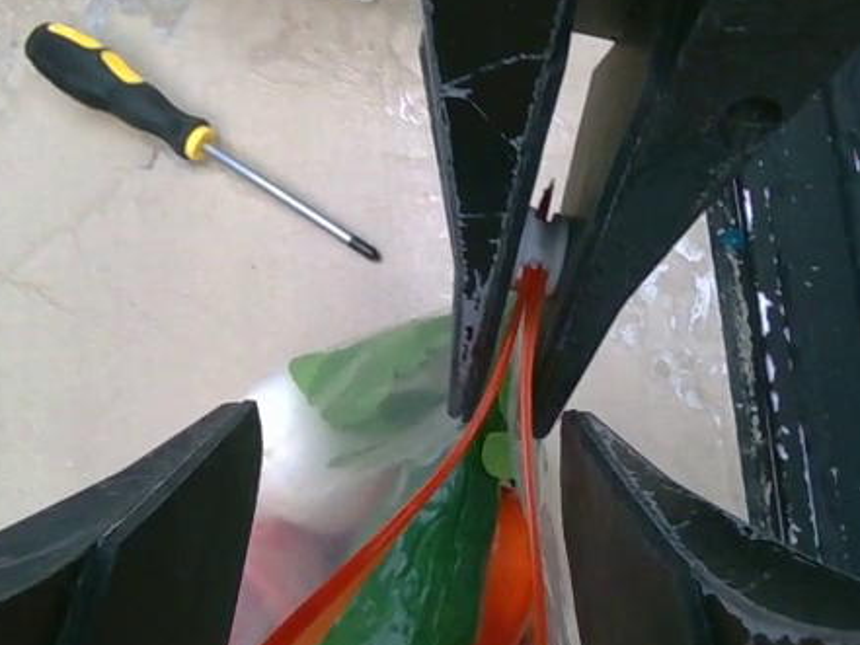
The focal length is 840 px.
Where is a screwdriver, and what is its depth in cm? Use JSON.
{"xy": [78, 65], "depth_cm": 39.0}
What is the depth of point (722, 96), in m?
0.106
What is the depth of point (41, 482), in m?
0.384
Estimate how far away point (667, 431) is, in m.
0.355
